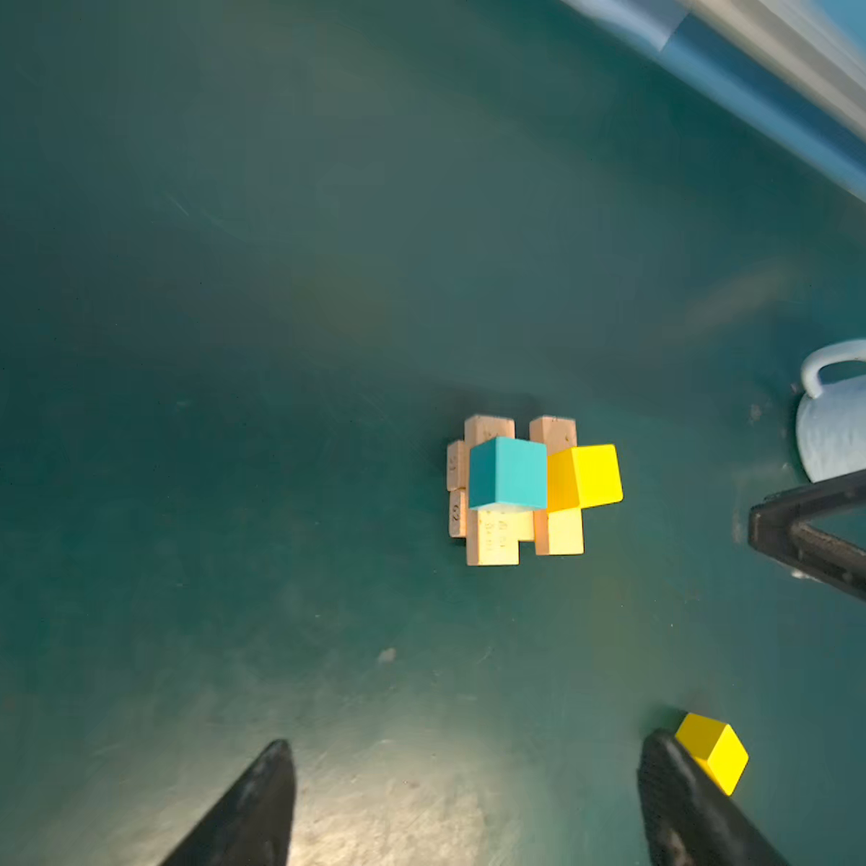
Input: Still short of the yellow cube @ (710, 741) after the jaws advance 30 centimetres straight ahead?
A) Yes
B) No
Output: B) No
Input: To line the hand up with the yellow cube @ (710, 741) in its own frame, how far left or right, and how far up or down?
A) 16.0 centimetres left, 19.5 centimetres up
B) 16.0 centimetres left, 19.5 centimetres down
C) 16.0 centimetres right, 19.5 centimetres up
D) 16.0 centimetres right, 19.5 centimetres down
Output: D) 16.0 centimetres right, 19.5 centimetres down
